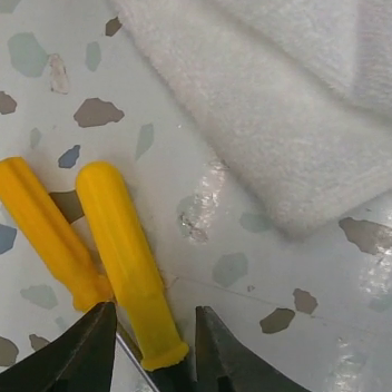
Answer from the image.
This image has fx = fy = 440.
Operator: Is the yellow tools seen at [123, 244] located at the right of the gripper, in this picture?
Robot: no
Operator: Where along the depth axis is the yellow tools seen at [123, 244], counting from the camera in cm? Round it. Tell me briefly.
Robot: The range from the camera to the yellow tools seen at [123, 244] is 16 cm.
